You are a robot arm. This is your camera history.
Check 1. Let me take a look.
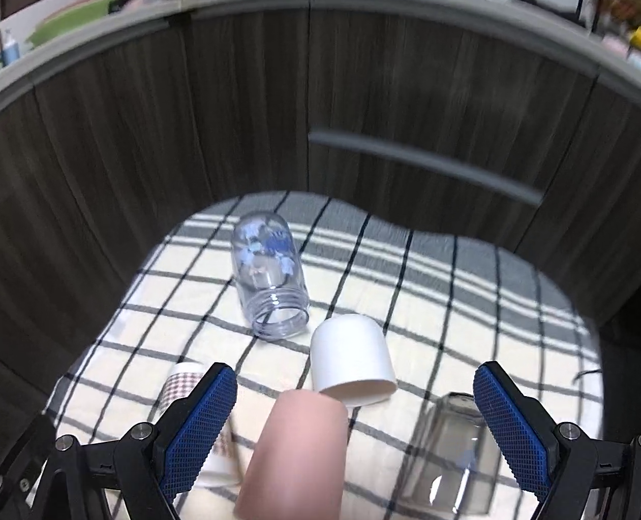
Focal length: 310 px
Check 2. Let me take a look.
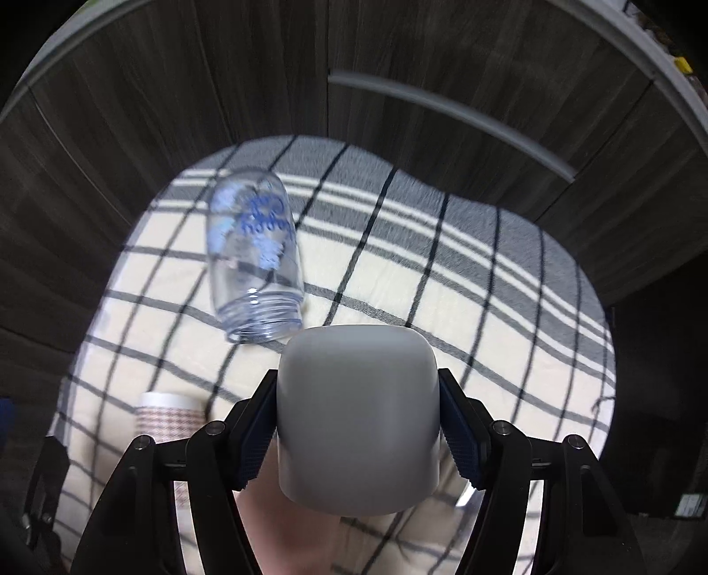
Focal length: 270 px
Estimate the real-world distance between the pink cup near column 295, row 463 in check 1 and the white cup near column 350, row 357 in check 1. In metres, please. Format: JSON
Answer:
{"result_m": 0.090}
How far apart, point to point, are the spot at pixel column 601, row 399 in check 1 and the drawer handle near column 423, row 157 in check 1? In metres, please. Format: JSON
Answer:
{"result_m": 0.602}
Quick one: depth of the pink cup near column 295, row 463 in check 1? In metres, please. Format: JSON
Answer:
{"result_m": 0.171}
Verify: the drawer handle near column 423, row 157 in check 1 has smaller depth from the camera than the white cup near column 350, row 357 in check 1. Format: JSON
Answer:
{"result": false}
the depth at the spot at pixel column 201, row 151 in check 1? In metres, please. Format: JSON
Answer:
{"result_m": 0.935}
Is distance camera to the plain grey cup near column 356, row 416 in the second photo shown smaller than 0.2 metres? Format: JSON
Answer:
{"result": true}
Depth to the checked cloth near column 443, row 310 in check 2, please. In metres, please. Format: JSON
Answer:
{"result_m": 0.223}
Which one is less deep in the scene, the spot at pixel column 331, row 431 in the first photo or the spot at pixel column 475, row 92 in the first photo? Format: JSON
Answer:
{"result": "spot at pixel column 331, row 431 in the first photo"}
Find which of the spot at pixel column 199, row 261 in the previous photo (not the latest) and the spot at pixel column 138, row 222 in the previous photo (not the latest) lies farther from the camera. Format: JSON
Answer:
{"result": "spot at pixel column 138, row 222 in the previous photo (not the latest)"}
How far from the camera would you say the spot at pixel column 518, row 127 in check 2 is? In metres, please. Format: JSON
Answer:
{"result_m": 0.390}
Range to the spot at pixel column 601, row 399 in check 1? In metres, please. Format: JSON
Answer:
{"result_m": 0.226}
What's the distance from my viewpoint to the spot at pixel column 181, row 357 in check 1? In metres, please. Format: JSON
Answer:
{"result_m": 0.289}
